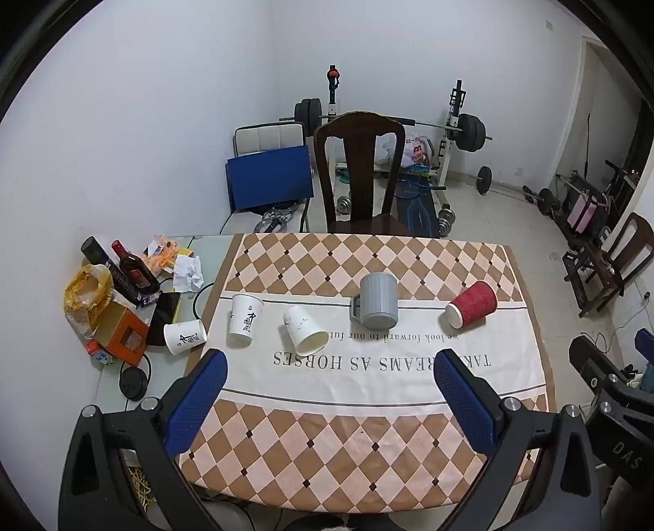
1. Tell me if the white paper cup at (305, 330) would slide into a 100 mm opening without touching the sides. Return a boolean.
true
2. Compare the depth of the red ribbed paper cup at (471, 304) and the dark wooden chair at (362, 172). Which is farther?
the dark wooden chair
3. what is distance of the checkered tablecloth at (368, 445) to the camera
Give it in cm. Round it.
38 cm
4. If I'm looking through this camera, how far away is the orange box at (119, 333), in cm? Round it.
41 cm
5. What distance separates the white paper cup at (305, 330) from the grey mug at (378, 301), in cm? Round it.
15 cm
